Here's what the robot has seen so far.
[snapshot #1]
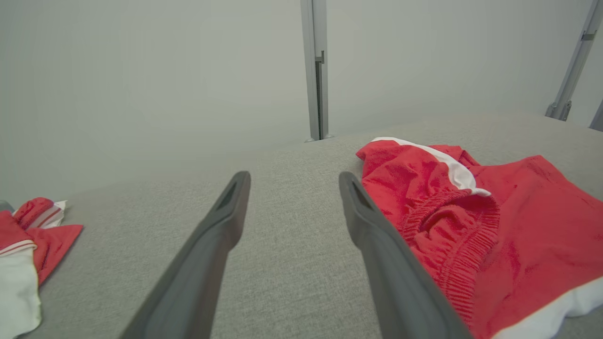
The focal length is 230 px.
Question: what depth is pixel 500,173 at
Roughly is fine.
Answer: 11 inches

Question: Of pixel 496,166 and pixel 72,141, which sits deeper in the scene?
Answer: Pixel 72,141

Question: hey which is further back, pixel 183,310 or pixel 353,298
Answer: Pixel 353,298

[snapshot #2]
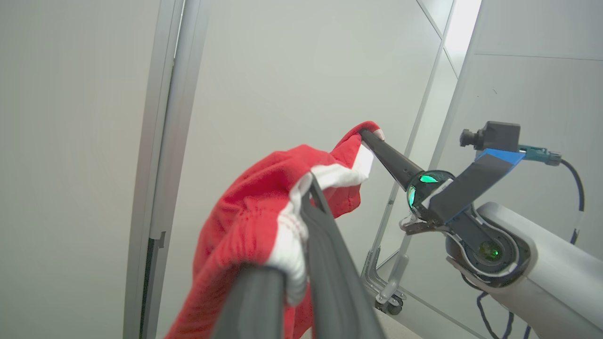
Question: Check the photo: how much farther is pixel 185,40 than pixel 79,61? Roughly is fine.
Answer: 3 inches

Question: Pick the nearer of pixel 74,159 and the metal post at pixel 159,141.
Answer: Pixel 74,159

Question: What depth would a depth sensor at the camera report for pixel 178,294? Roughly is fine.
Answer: 18 inches

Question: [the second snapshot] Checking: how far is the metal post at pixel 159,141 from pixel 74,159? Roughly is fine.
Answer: 4 inches

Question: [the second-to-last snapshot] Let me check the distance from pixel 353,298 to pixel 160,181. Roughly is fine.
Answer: 14 inches

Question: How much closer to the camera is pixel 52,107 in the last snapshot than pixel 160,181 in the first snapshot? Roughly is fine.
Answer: 5 inches

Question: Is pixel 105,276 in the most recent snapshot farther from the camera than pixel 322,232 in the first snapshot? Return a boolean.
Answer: True

